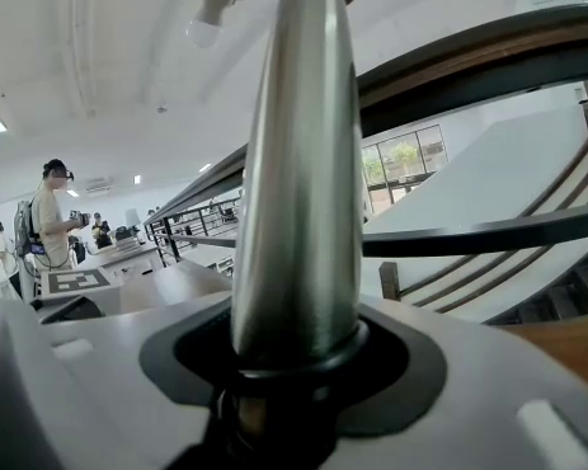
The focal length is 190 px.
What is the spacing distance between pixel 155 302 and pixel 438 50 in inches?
25.86

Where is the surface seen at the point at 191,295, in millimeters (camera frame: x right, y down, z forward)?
(-233, 144, 414)

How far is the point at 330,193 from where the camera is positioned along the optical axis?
0.062 meters

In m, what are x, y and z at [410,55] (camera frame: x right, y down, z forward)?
(0.129, -0.188, 0.131)

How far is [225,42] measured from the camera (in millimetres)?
2087

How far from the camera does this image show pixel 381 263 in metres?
1.843

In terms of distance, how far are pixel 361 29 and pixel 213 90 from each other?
10.694ft

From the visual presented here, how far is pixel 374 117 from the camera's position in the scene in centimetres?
19.4

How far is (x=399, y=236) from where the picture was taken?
0.253 meters

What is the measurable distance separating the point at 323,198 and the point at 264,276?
32 mm

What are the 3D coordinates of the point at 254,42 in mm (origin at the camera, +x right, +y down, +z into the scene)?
(-716, -3239, 2251)

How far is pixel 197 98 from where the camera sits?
3.265 m

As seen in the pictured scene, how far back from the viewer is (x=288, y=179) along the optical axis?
60 millimetres

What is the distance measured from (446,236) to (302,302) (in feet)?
0.753

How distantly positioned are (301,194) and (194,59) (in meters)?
4.032

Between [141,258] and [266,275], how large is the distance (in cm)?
156.7

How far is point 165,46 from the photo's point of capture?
1.729 m

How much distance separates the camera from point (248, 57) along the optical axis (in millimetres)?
2582
